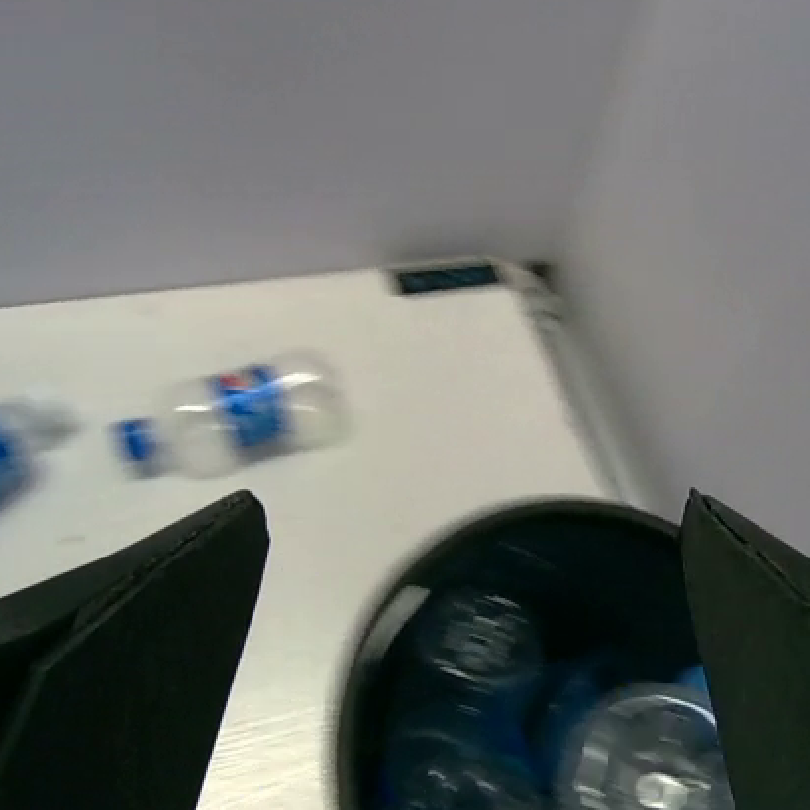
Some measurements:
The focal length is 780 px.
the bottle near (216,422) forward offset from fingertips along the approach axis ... 26.4 cm
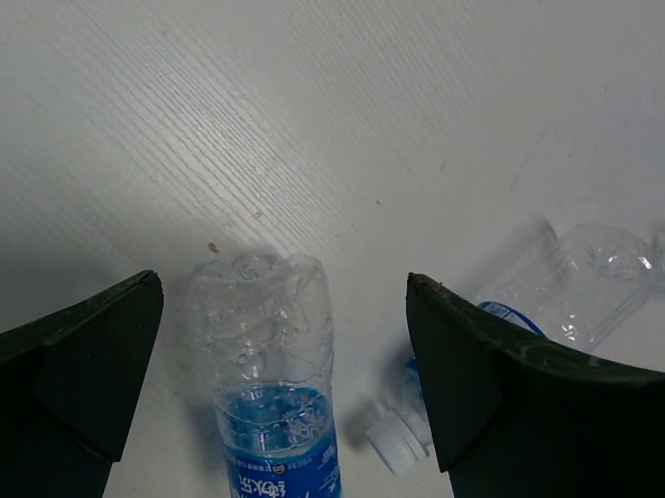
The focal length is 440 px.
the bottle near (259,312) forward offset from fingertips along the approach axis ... 2.9 cm
